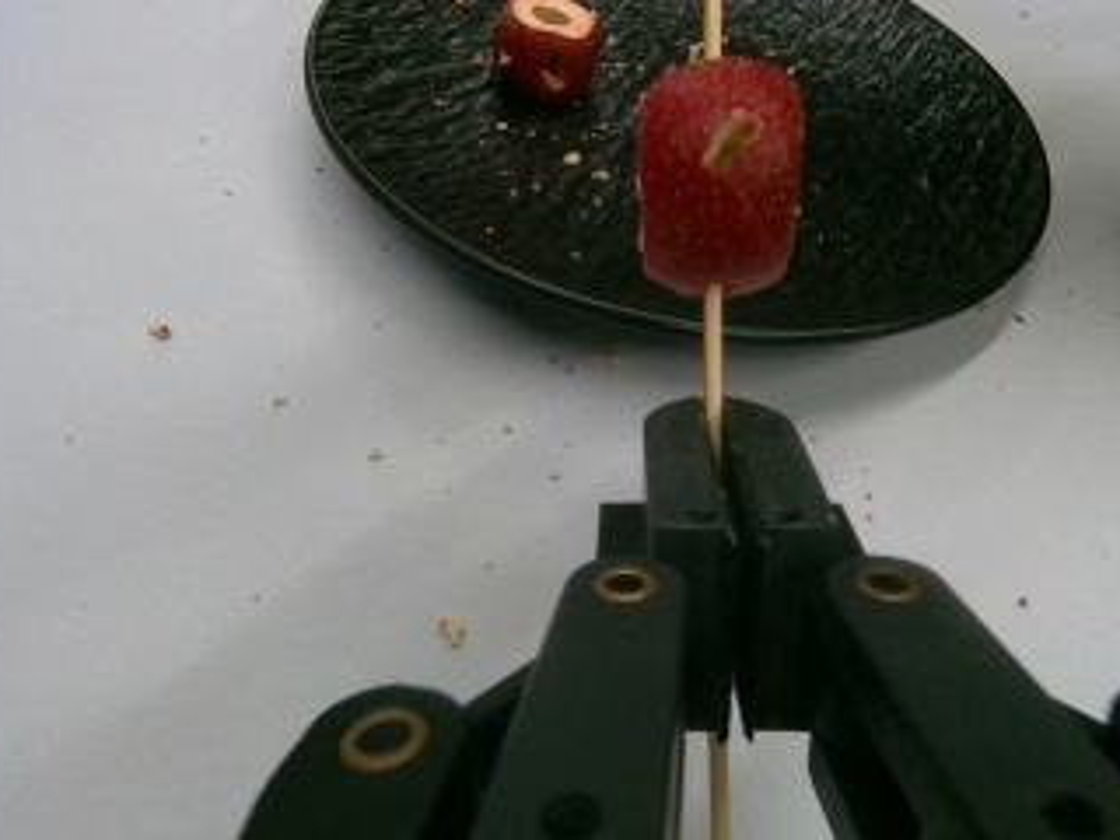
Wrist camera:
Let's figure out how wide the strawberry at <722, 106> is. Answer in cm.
It measures about 1.8 centimetres.
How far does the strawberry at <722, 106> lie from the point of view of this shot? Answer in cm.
It's 8.0 centimetres away.
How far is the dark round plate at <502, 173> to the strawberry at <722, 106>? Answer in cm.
It comes to 12.4 centimetres.
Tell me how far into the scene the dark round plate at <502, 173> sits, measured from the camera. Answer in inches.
Roughly 7.6 inches.
